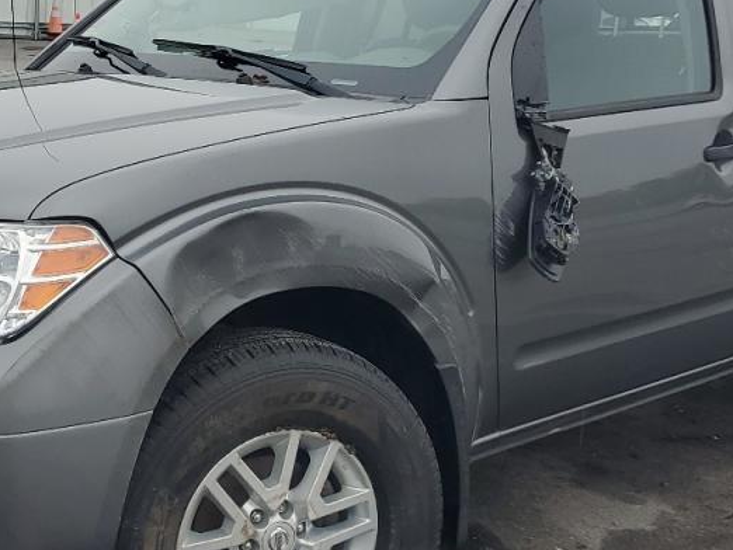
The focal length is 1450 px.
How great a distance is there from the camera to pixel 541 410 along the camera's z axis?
366 centimetres

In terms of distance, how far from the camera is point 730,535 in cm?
436

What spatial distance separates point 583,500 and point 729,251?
3.15ft

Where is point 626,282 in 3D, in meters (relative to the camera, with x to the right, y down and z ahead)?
(0.67, 0.02, 3.75)

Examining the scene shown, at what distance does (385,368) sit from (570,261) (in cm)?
58

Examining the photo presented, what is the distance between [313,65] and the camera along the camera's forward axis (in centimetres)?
357

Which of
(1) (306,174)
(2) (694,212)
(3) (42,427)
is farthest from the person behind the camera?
(2) (694,212)

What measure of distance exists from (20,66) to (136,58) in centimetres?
63

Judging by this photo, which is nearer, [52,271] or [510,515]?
[52,271]

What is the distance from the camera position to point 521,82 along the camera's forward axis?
11.4ft

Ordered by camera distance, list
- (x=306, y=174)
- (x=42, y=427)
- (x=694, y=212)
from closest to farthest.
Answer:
(x=42, y=427) → (x=306, y=174) → (x=694, y=212)

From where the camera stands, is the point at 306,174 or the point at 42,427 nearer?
the point at 42,427

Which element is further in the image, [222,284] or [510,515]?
[510,515]

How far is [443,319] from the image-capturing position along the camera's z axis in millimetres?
3225

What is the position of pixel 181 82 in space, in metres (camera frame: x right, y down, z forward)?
(-0.45, -0.47, 3.54)

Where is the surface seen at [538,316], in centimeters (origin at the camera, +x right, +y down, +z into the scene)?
(42, 10, 352)

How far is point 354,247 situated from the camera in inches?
119

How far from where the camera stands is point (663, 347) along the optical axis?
396 cm

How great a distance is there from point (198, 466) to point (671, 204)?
1645 mm

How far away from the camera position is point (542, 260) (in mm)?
3461

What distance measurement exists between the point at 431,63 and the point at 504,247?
0.47 meters

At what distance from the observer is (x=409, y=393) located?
3313mm

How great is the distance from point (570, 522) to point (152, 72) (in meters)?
1.82
